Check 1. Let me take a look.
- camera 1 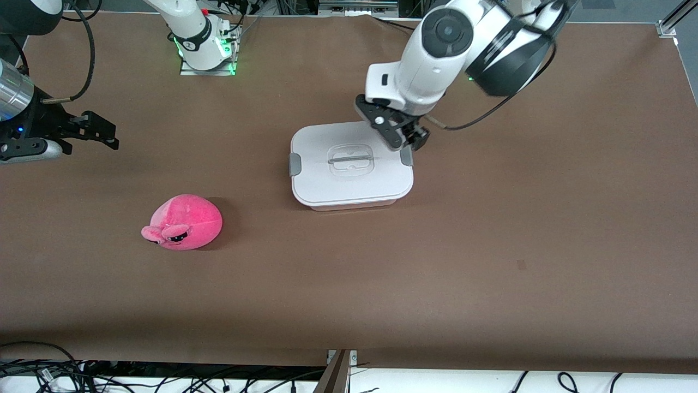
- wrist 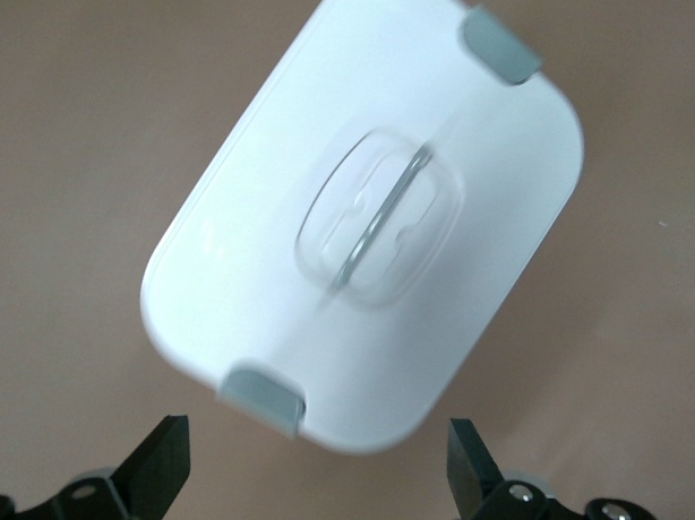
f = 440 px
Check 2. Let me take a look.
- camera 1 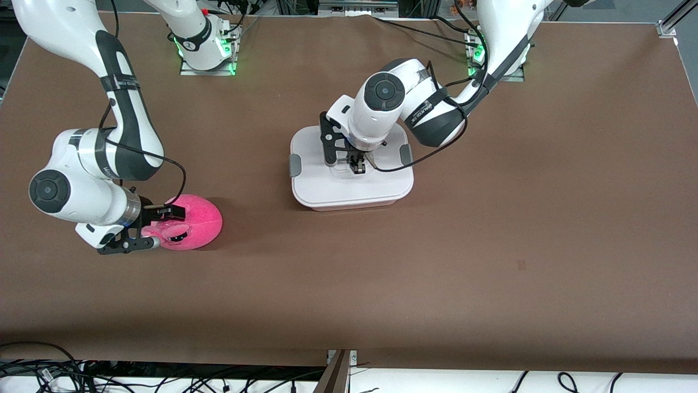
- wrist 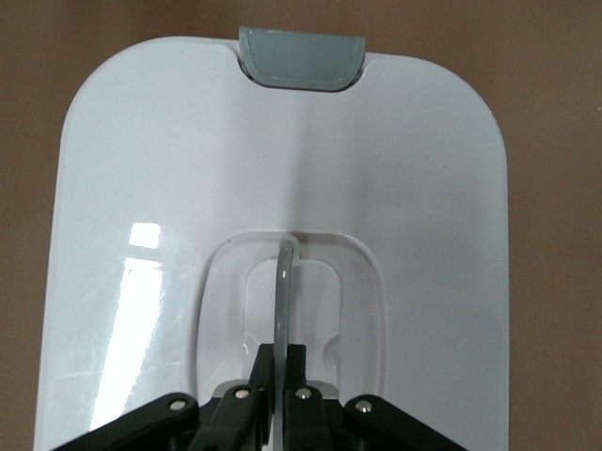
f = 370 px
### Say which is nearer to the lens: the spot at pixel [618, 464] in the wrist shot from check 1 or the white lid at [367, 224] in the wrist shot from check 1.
That would be the white lid at [367, 224] in the wrist shot from check 1.

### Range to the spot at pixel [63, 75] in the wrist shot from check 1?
It's roughly 39.3 cm from the lens.

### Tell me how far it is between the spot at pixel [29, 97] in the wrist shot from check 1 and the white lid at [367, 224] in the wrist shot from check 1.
That's roughly 33.0 cm.

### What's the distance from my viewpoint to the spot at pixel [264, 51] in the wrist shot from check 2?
Approximately 19.0 cm.

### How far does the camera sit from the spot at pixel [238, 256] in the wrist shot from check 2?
About 19.7 cm.

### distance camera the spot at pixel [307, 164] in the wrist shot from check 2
19.9 cm from the camera.

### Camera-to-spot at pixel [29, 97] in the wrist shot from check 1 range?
39.0 cm, roughly.

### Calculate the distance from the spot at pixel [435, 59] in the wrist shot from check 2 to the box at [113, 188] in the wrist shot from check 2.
Just about 32.2 cm.

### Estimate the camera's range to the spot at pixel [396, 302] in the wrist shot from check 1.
Roughly 32.4 cm from the viewpoint.

